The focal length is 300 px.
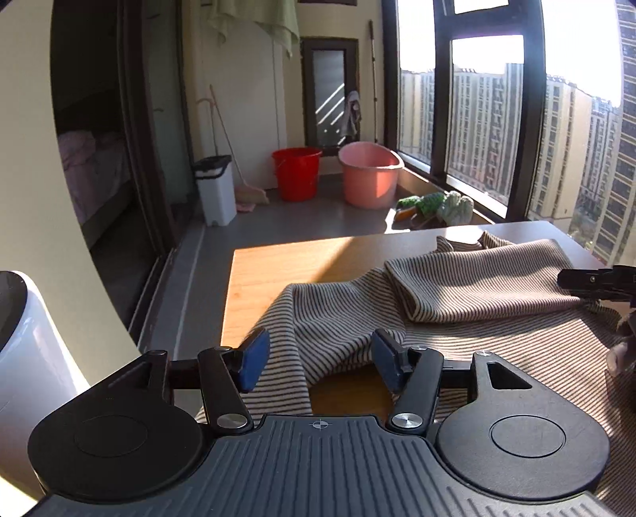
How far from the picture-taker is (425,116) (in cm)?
172.3

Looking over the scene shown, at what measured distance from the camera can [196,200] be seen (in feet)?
6.479

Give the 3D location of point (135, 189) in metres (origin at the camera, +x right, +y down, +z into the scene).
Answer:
(-0.806, -0.323, 1.110)

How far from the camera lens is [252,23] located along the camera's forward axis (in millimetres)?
1490

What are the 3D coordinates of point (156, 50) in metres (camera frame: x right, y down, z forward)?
(-0.998, -1.311, 1.277)

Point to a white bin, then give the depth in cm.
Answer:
(214,189), 156.2 cm

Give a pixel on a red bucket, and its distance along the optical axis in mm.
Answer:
[296, 173], 1856 mm

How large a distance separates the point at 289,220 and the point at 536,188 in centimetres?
132.6

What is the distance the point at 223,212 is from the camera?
1658 millimetres

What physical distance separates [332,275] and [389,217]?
145.1 centimetres

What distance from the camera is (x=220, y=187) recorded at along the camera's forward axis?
5.152ft

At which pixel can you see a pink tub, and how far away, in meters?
(369, 174), 1.703 meters

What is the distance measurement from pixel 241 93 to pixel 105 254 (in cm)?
136.4

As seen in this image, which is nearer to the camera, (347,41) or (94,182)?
(94,182)

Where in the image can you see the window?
(485,111)

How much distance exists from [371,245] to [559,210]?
1.058 metres

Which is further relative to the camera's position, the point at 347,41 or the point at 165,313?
the point at 347,41

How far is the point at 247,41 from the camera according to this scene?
1566mm

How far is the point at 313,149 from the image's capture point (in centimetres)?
199.6

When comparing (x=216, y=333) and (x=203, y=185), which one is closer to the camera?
(x=216, y=333)

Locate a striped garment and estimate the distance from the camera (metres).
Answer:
(457, 302), 0.270 metres

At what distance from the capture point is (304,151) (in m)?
2.024

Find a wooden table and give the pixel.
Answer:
[278,271]
